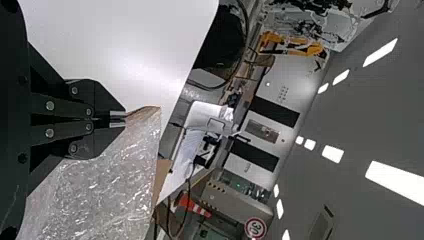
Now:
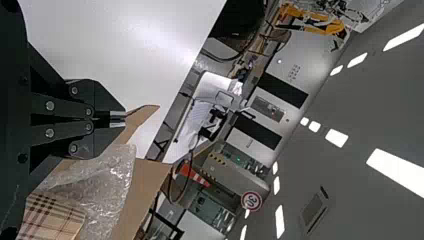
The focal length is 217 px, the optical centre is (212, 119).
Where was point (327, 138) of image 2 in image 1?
[323, 155]
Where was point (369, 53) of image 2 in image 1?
[351, 70]
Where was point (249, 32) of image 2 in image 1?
[233, 60]
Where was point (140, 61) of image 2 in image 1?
[127, 98]
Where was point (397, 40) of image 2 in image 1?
[374, 56]
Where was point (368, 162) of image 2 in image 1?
[367, 175]
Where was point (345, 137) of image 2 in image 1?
[341, 152]
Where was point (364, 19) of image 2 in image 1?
[340, 40]
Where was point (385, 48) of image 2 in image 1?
[364, 64]
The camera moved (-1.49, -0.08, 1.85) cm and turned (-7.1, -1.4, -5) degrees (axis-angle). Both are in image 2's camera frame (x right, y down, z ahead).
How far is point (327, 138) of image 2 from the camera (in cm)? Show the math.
Same point in image 1: (323, 155)
Lens distortion: small
Corrected for the turn = (323, 155) rotated by (7.1, 1.4, 5) degrees = (326, 138)
Shift in x = 326 - 327 = -1 px, too small to triangulate
Estimated depth ≈ 536.3 cm
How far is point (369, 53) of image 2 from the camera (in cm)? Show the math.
Same point in image 1: (351, 70)
Lens distortion: small
Corrected for the turn = (351, 70) rotated by (7.1, 1.4, 5) degrees = (369, 53)
Shift in x = 369 - 369 = 0 px, too small to triangulate
Estimated depth ≈ 585.0 cm
